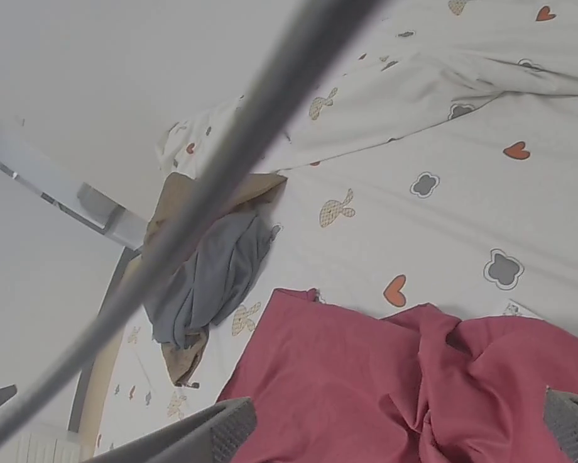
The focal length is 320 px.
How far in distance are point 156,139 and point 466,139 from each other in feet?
5.147

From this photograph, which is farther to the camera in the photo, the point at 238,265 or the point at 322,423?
the point at 238,265

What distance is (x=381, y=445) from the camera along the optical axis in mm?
265

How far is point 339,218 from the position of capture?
0.555 meters

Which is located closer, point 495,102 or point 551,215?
point 551,215

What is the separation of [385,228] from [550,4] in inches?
19.68

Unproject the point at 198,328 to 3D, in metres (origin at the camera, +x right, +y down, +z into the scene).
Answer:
(-0.192, 0.192, 0.675)

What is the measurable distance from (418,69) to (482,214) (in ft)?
0.930

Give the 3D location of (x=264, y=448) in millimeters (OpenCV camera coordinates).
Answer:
(-44, 253, 355)

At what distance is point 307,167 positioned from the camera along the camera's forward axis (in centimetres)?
73.3

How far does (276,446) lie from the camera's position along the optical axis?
1.141 ft

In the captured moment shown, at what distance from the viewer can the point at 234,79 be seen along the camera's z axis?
1.231 metres

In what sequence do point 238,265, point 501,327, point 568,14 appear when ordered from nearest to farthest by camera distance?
point 501,327
point 568,14
point 238,265

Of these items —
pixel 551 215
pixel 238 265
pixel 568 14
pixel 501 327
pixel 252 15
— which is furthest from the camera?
pixel 252 15

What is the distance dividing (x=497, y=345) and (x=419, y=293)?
169mm

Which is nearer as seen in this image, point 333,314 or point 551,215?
point 551,215

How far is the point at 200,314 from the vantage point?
637mm

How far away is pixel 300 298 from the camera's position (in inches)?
19.19

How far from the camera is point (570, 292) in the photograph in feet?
0.753

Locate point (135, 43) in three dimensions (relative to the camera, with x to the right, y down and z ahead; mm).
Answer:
(-642, -710, 1194)

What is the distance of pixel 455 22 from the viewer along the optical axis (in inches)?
21.22

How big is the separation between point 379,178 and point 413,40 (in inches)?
14.29

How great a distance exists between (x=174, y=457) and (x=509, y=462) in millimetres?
237
